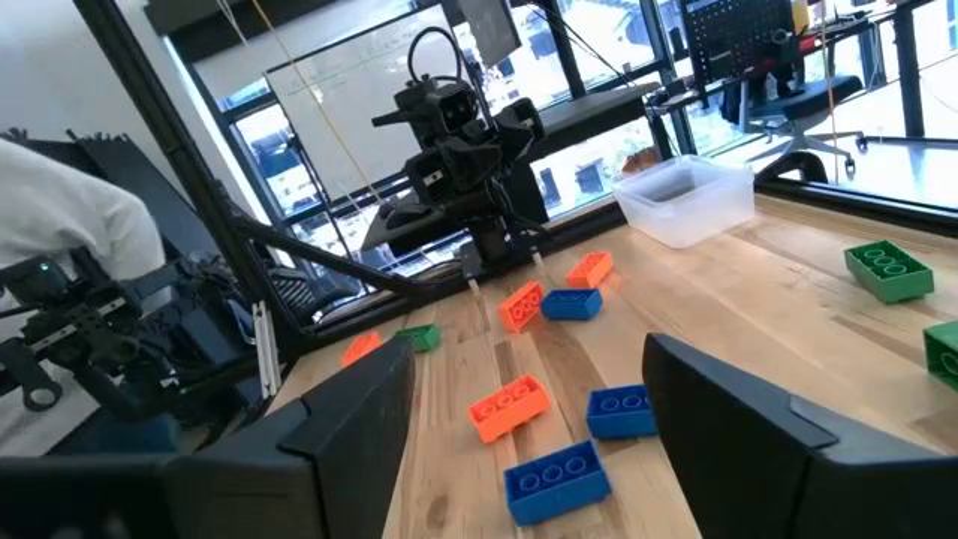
**Question:** With x increasing toward the image's left edge, which of the blue block at (557, 484) or the green block at (892, 276) has the larger x?
**Answer:** the blue block

**Question:** If you stood in front of the camera looking at it, would the green block at (892, 276) be on your left?
**Answer:** yes

